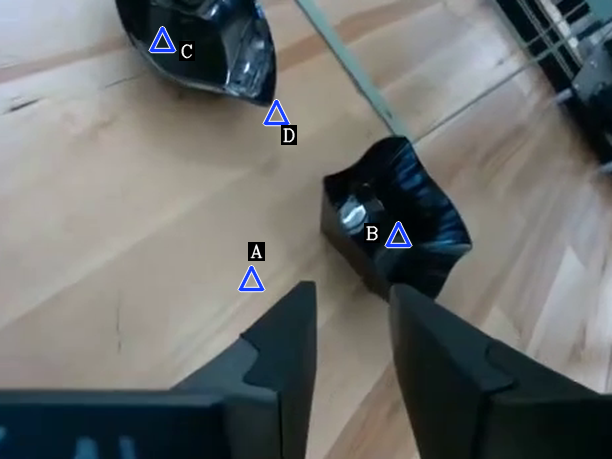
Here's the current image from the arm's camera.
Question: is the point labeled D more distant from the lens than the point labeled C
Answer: yes

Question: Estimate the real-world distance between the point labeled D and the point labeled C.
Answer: roughly 7.5 cm

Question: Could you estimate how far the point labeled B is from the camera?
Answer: roughly 27.8 cm

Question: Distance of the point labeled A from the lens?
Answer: roughly 21.8 cm

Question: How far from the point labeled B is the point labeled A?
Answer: roughly 10.8 cm

